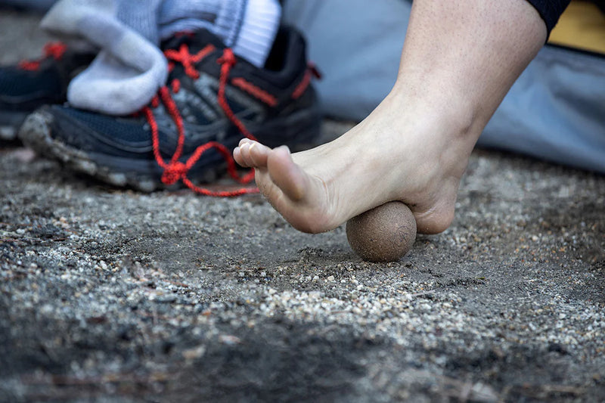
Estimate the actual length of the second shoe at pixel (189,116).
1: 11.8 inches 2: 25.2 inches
1

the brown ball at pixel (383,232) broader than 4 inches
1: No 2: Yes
1

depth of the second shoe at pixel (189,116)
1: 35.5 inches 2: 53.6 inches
1

